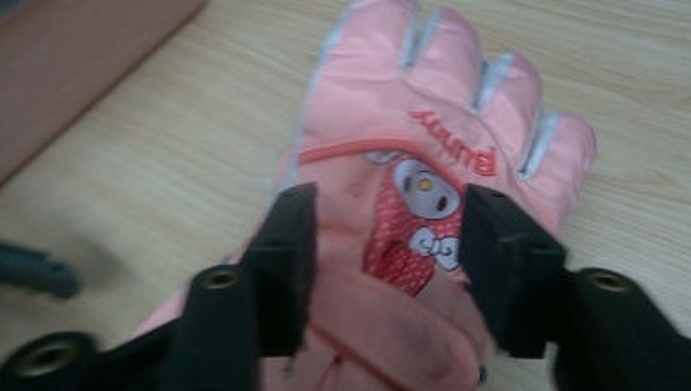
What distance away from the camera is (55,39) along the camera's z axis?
8.85 inches

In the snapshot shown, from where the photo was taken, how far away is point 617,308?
2.34 inches

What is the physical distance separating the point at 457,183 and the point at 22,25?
0.786ft

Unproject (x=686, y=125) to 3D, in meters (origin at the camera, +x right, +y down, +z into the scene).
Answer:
(0.191, -0.039, 0.212)

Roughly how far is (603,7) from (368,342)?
11.63 inches

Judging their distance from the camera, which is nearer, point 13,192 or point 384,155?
point 384,155

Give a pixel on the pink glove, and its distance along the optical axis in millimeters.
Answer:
[420,226], 128 millimeters

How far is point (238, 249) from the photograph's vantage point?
0.662ft

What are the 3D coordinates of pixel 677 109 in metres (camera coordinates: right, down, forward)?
(0.191, -0.050, 0.218)

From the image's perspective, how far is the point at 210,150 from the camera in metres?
0.24

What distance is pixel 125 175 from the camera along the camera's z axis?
23.4cm

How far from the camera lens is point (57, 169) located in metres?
0.24

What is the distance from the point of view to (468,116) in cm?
14.8

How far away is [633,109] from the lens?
0.22m

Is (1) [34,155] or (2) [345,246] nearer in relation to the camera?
(2) [345,246]

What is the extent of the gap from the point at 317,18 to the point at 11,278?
242mm

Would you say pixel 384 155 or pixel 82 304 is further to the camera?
pixel 82 304

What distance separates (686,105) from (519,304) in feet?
0.76
